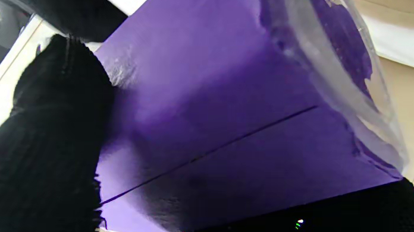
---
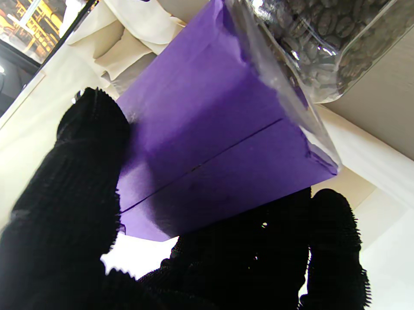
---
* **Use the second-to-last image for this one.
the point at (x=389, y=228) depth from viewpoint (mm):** 104
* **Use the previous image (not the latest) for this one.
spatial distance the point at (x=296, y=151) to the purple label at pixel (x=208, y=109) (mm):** 24
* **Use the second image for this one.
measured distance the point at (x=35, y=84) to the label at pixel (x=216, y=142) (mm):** 1126
